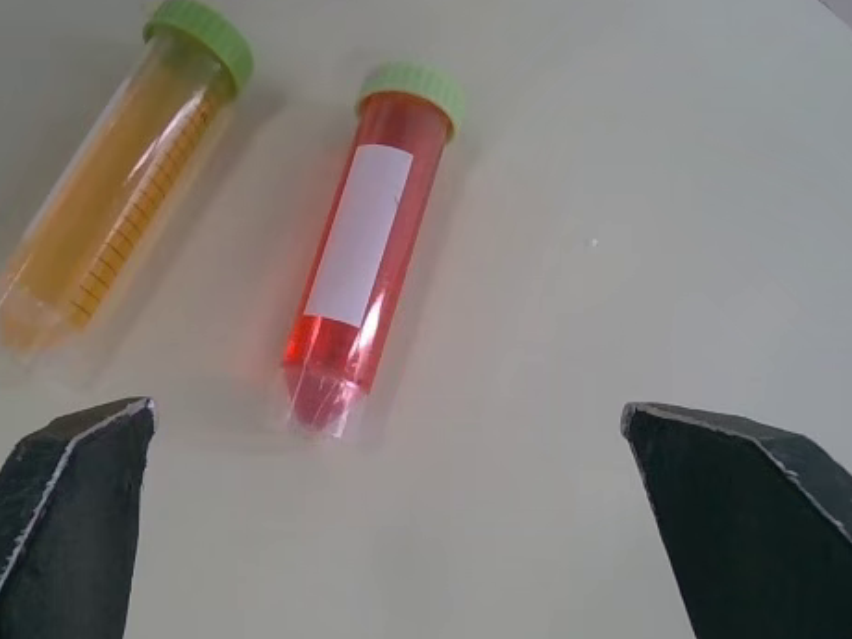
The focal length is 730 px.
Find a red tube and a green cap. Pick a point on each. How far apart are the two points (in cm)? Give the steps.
Red tube: at (343, 323), depth ≈ 21.4 cm
Green cap: at (187, 17), depth ≈ 22.4 cm
Offset in the image plane ≈ 10.6 cm
Depth offset = 22.4 - 21.4 = 1.0 cm
Distance = √(offset in the image plane² + depth offset²) = √(10.6² + 1.0²) = 10.6 cm
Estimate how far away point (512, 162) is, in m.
0.26
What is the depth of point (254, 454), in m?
0.23
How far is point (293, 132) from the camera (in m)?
0.25
